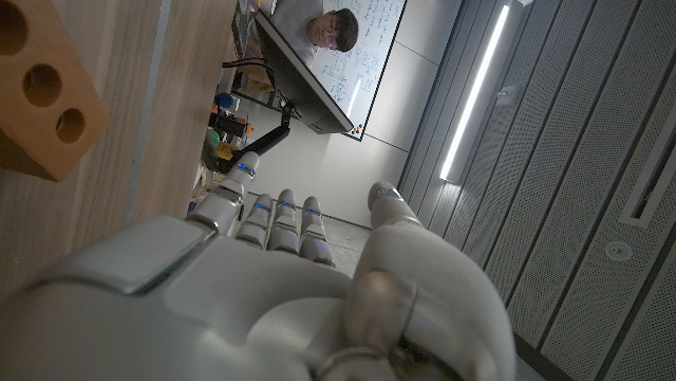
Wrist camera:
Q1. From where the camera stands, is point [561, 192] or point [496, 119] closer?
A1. point [561, 192]

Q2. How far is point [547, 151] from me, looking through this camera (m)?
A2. 1.28

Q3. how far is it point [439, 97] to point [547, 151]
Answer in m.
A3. 1.18

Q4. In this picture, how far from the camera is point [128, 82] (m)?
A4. 0.24

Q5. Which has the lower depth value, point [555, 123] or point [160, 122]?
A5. point [160, 122]

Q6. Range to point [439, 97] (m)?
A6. 2.26

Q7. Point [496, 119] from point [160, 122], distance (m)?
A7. 1.94

